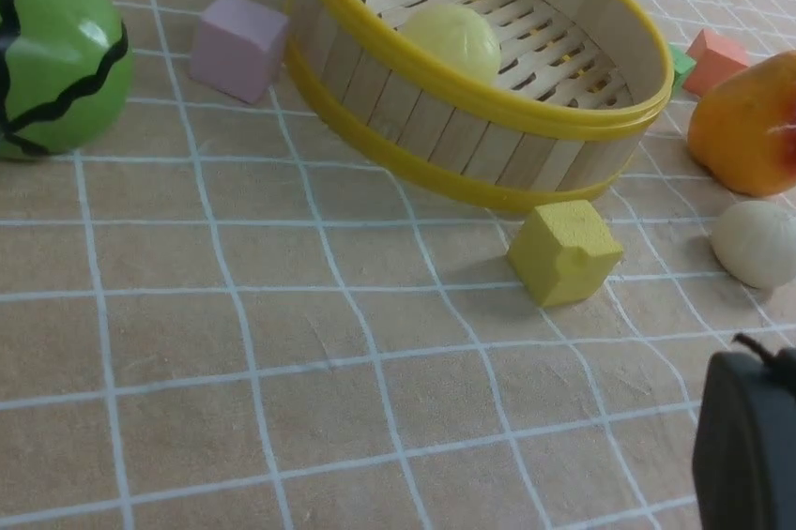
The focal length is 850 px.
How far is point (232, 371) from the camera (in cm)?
31.1
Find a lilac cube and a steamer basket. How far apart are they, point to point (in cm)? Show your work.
Lilac cube: pixel (241, 34), depth ≈ 40.4 cm
Steamer basket: pixel (521, 143), depth ≈ 41.2 cm
Difference in the image plane ≈ 14.4 cm
Depth difference = 41.2 - 40.4 = 0.8 cm
Straight-line distance = √(difference in the image plane² + depth difference²) = √(14.4² + 0.8²) = 14.4 cm
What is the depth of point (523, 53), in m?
0.51
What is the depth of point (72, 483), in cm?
26.2
